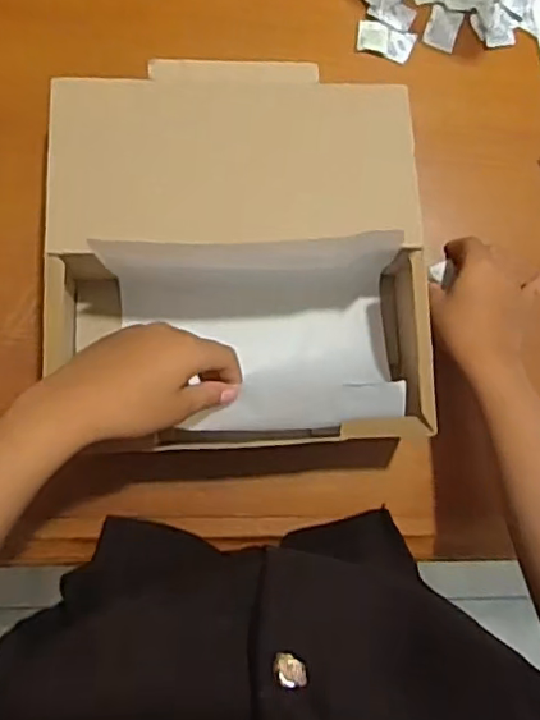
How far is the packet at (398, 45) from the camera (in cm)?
65.3
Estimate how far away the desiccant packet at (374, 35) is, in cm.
65.1
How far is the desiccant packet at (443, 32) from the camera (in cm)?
66.4
